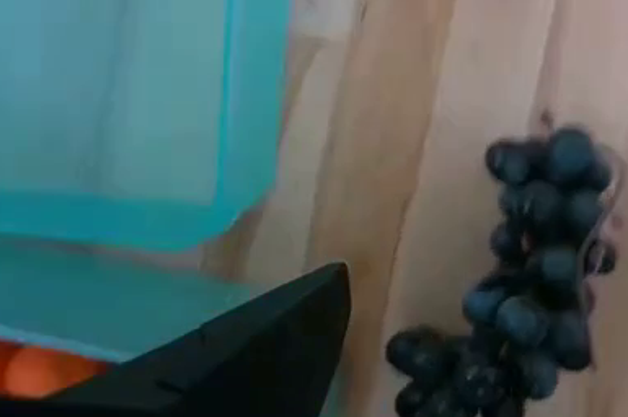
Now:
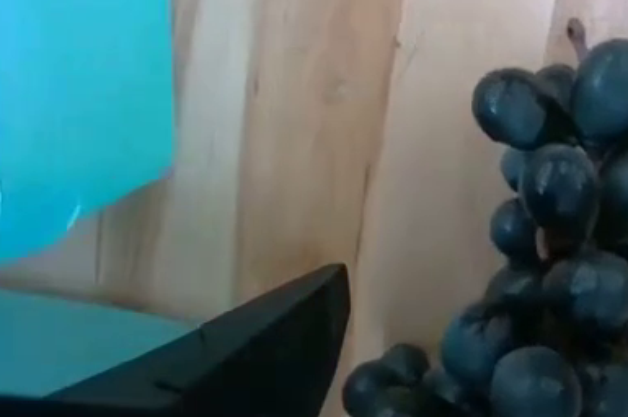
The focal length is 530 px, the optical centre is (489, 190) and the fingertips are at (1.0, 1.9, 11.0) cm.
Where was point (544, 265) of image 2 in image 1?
[524, 258]
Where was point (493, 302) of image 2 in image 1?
[493, 280]
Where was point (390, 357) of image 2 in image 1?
[417, 328]
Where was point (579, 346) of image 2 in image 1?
[547, 300]
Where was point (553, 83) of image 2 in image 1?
[533, 148]
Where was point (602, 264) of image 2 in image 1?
[560, 250]
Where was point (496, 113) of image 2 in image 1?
[499, 164]
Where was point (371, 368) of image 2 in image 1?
[406, 334]
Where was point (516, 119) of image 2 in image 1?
[511, 168]
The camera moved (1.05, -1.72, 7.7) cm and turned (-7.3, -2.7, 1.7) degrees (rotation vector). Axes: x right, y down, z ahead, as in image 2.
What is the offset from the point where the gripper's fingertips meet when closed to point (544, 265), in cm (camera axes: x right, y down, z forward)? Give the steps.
In image 1: (524, 258)
Lens distortion: small
Corrected for the turn = (524, 258) rotated by (7.3, 2.7, -1.7) degrees = (550, 189)
Disparity in y = 189 - 265 = -76 px
Pixels from centre = 189 - 190 = -1 px
Depth = (focal length · move down - pixels from centre · move ahead) / disparity = (530 · (-1.72) - (-1) · 7.7) / (-76) = (-911.6 - (-7.7)) / (-76) = -903.9 / (-76) = 11.9 cm
Right of the camera = (x - centre x) · depth / focal length = (544 - 489) · 11.9 / 530 = 1.2 cm
Down from the camera = (y - centre y) · depth / focal length = (265 - 190) · 11.9 / 530 = 1.7 cm
Offset = (right, down, depth) - fingertips = (1.2, 1.7, 11.9) - (1.0, 1.9, 11.0) = (0.2, -0.2, 0.9) cm
If I closed now, would that point be between the fingertips? maybe
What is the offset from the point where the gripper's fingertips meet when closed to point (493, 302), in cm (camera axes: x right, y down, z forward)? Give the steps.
In image 1: (493, 280)
Lens distortion: small
Corrected for the turn = (493, 280) rotated by (7.3, 2.7, -1.7) degrees = (519, 211)
Disparity in y = 211 - 302 = -91 px
Pixels from centre = 211 - 190 = 21 px
Depth = (focal length · move down - pixels from centre · move ahead) / disparity = (530 · (-1.72) - 21 · 7.7) / (-91) = (-911.6 - 161.7) / (-91) = -1073.3 / (-91) = 11.8 cm
Right of the camera = (x - centre x) · depth / focal length = (493 - 489) · 11.8 / 530 = 0.1 cm
Down from the camera = (y - centre y) · depth / focal length = (302 - 190) · 11.8 / 530 = 2.5 cm
Offset = (right, down, depth) - fingertips = (0.1, 2.5, 11.8) - (1.0, 1.9, 11.0) = (-0.9, 0.6, 0.8) cm
If I closed now, would that point be between the fingertips? maybe
